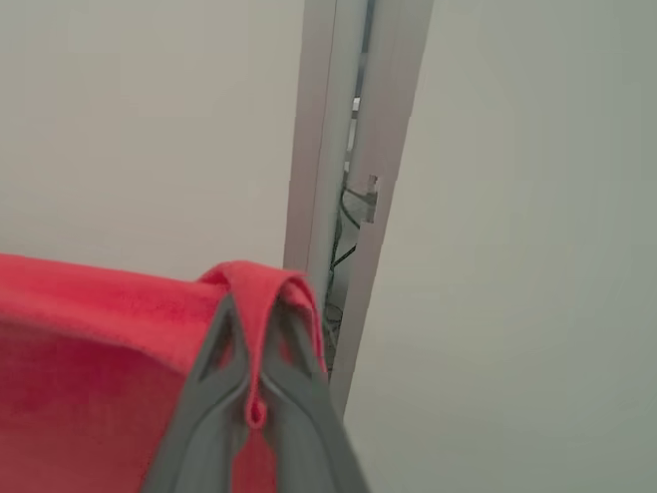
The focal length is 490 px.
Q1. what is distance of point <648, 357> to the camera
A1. 13.8 inches

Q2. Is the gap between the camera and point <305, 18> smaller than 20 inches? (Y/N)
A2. Y

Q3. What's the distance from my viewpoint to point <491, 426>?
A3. 15.9 inches

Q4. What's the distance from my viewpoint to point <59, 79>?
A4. 13.8 inches

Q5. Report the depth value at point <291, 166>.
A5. 13.5 inches

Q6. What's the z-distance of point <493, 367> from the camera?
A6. 15.0 inches

